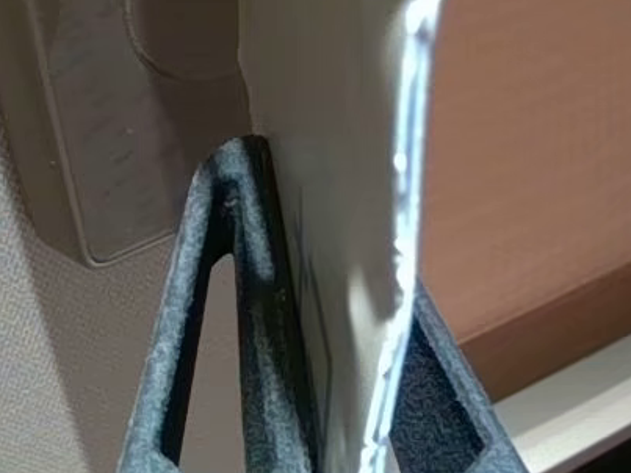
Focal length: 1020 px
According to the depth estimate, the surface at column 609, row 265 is 0.681 meters from the camera.
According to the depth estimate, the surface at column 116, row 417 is 0.258 meters from the camera.
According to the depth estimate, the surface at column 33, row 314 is 0.221 meters from the camera.
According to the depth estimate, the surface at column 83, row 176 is 0.187 meters from the camera.
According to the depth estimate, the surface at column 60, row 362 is 0.234 meters from the camera.
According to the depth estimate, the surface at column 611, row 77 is 0.821 meters from the camera.
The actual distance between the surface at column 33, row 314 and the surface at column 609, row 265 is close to 0.523 meters.
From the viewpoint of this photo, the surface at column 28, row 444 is 0.244 meters away.
